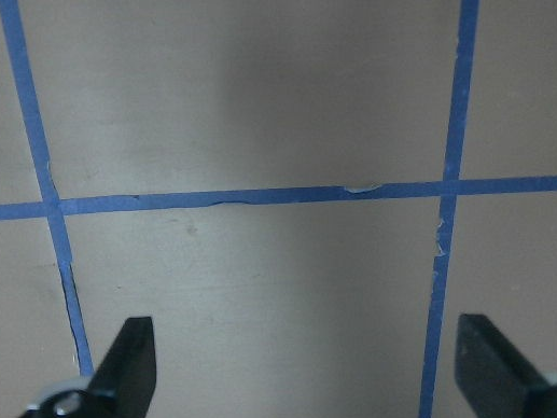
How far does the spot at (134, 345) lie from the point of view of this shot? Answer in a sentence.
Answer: It's roughly 12.4 cm from the lens.
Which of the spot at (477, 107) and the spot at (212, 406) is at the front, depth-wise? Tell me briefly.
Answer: Going with the spot at (477, 107).
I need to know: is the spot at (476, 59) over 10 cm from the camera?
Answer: Yep.
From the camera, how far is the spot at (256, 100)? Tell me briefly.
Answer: Roughly 28.0 cm.
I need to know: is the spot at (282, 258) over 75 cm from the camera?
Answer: Nope.
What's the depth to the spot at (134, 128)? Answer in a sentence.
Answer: It's about 28.3 cm away.
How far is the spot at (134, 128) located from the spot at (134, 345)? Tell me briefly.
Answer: 18.3 cm
